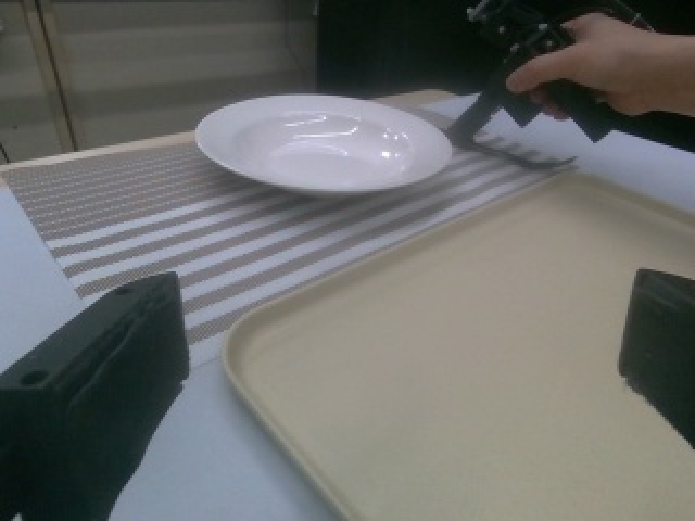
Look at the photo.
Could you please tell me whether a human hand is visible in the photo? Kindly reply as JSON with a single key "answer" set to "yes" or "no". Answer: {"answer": "yes"}
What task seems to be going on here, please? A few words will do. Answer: Handling tableware with grippers
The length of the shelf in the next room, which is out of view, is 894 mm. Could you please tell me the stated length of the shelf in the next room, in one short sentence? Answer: The shelf in the next room is 894 mm long.
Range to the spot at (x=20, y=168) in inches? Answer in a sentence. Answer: The distance from the camera to the spot at (x=20, y=168) is 15.3in.
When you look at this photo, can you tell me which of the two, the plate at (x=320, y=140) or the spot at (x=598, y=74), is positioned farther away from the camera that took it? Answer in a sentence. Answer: Ranking the plate at (x=320, y=140) and the spot at (x=598, y=74) by depth, the farther comes out as the plate at (x=320, y=140).
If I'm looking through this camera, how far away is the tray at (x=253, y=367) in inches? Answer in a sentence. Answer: The image puts the tray at (x=253, y=367) at a depth of 8.9in.
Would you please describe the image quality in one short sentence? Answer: The image is somewhat soft and grainy, with muted colours.
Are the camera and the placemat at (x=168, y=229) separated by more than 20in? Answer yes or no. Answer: no
